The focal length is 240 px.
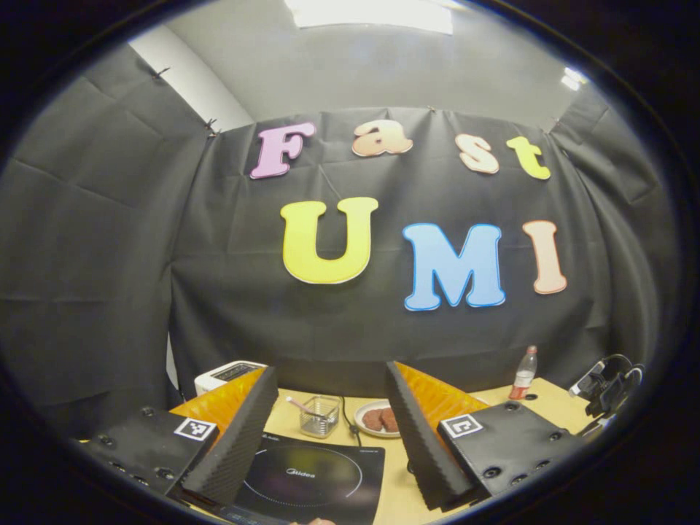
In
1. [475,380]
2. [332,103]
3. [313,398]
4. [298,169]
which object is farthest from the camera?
[332,103]

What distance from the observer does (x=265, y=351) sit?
0.759 meters

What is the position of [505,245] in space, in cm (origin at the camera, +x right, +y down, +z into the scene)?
(59.6, -7.4, 74.6)

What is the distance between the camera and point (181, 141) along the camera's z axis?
82.4 centimetres

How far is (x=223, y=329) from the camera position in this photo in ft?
2.552

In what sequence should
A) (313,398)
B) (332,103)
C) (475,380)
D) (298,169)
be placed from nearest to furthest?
(313,398) → (475,380) → (298,169) → (332,103)

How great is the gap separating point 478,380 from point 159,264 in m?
1.339

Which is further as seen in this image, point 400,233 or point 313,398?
point 400,233

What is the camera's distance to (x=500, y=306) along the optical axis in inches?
27.60

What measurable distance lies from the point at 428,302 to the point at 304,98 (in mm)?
2545

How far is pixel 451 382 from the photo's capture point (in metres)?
0.670

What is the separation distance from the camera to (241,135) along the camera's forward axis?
1018 millimetres

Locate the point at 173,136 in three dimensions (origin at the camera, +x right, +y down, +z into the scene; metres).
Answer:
(-0.868, -0.743, 0.763)

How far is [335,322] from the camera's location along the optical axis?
2.494 ft

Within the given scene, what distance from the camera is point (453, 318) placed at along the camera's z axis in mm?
717

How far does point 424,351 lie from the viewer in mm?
709

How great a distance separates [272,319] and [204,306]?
30.8 cm

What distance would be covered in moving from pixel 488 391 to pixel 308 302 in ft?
2.559

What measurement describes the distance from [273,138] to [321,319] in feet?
3.240

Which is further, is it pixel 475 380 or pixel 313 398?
pixel 475 380

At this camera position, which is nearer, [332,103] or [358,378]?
[358,378]

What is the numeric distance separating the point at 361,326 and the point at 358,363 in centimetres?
15.1

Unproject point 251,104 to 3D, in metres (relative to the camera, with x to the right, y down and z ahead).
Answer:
(-1.084, -2.115, 1.950)
